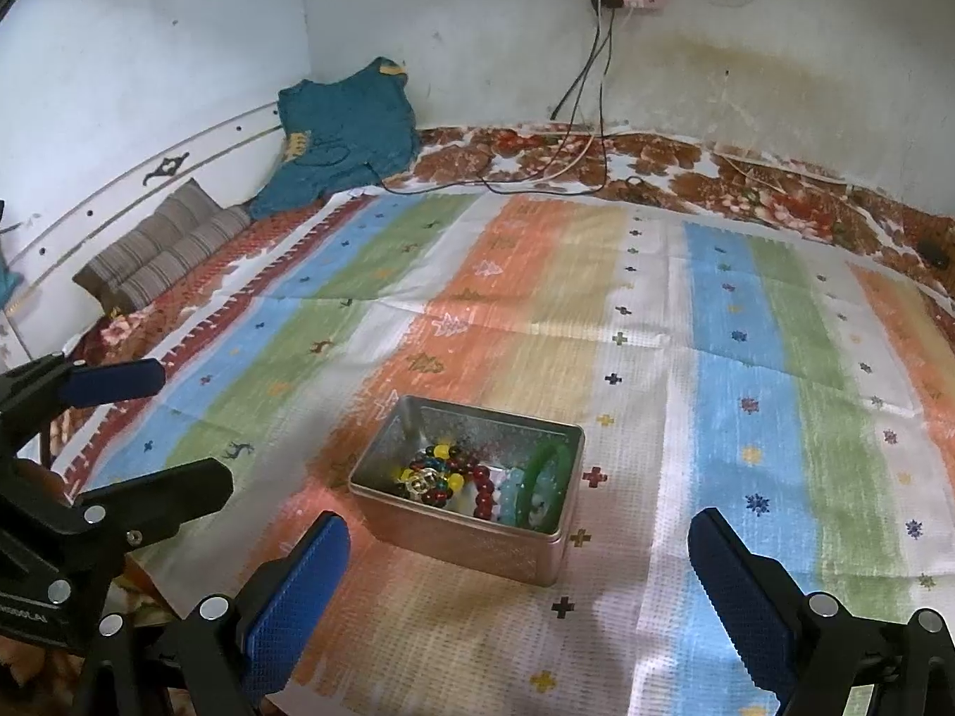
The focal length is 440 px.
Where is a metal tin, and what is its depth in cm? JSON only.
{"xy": [521, 555], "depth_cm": 24.9}
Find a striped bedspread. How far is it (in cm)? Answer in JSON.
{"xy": [783, 383], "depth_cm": 40.3}
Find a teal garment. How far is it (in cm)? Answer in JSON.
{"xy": [357, 122], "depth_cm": 89.3}
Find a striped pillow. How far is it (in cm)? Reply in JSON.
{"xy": [189, 205], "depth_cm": 67.7}
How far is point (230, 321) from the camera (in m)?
0.51
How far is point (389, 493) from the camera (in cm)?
31.6
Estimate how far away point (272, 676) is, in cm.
6.4
